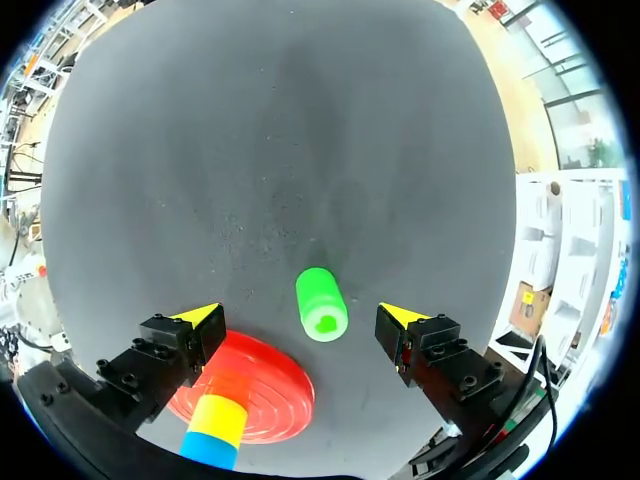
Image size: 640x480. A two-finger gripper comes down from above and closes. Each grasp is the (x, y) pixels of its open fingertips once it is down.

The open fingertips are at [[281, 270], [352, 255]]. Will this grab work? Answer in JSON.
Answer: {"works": false, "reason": "slips"}

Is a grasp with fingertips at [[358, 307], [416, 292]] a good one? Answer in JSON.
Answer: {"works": false, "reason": "misses"}

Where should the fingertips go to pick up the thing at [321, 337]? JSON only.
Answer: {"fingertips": [[282, 303], [356, 288]]}

